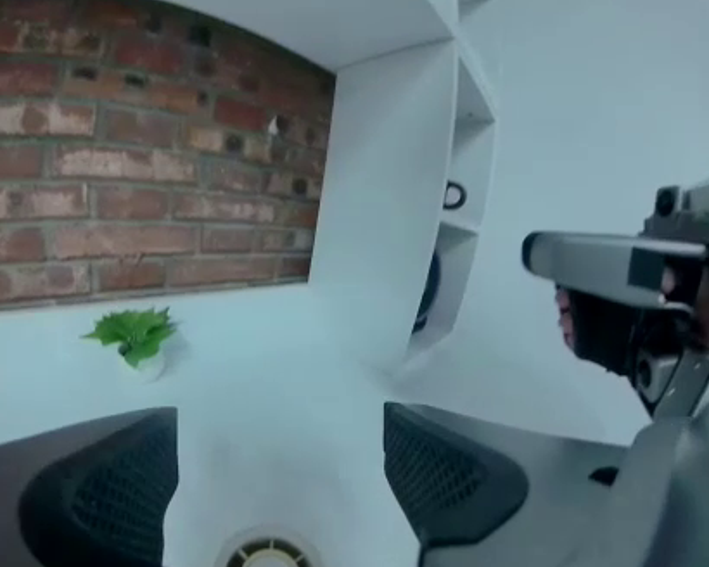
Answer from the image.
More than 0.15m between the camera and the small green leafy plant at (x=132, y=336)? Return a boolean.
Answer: True
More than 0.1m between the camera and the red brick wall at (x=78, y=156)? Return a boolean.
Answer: True
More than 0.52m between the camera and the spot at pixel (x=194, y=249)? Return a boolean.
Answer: False
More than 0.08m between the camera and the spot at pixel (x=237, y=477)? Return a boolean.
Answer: True
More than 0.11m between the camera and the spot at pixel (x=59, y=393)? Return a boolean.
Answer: True
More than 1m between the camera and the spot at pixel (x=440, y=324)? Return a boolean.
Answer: False
